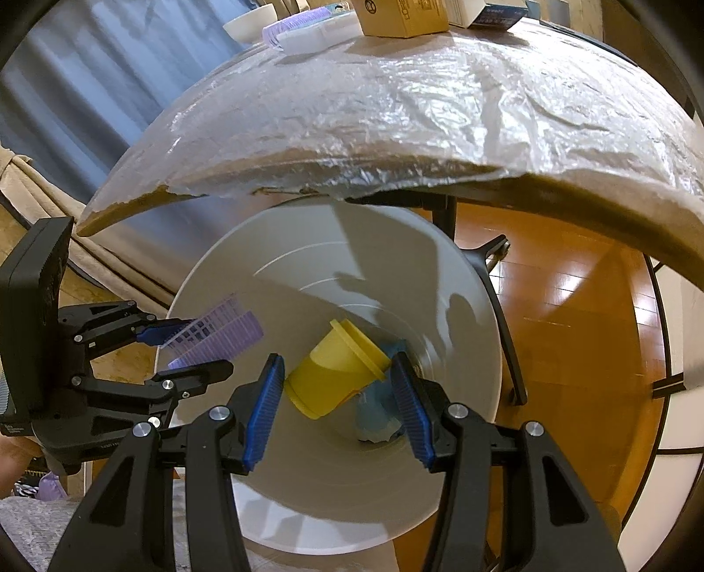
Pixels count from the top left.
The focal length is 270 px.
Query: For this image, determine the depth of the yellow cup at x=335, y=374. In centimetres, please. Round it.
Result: 11 centimeters
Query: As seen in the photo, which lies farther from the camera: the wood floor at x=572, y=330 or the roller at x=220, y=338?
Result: the wood floor
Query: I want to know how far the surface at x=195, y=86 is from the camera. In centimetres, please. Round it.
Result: 26 centimeters
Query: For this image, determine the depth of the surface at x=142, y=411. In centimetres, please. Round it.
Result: 10 centimeters
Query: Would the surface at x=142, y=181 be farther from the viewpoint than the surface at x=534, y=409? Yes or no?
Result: no
